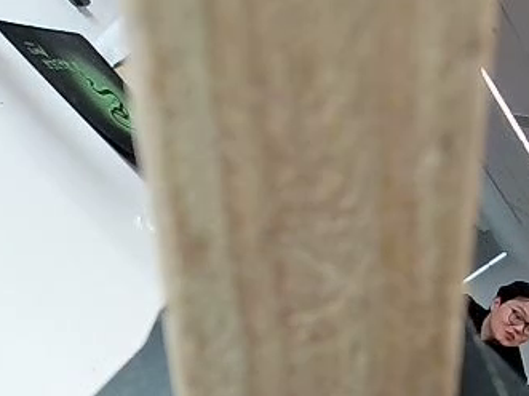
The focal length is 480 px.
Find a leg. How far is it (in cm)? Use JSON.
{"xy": [298, 235], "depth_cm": 4.8}
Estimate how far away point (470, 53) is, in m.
0.044
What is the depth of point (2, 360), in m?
0.249
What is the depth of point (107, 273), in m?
0.385
